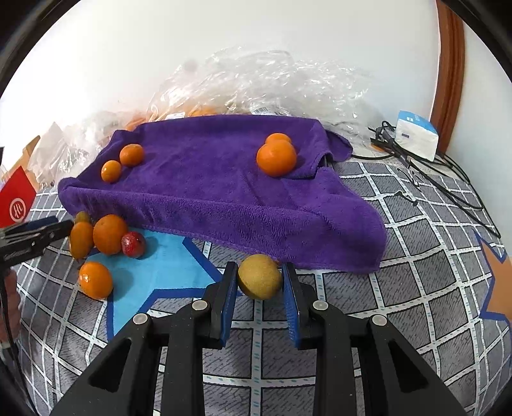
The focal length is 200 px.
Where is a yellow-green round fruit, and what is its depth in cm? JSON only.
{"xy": [259, 281], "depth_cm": 10.3}
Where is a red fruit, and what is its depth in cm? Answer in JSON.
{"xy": [132, 244], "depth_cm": 13.8}
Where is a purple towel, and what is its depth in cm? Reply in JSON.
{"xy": [223, 191], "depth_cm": 19.6}
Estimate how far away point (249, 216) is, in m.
0.130
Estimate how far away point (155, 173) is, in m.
0.229
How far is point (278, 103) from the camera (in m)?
0.293
